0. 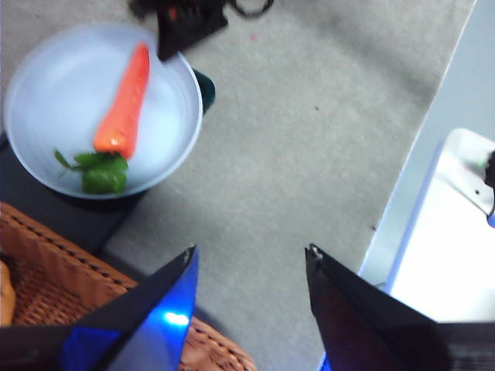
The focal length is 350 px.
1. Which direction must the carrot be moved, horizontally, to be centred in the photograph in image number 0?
right
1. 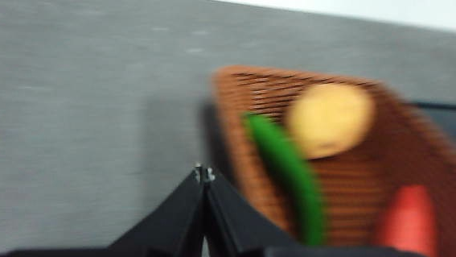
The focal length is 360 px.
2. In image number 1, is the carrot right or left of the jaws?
right
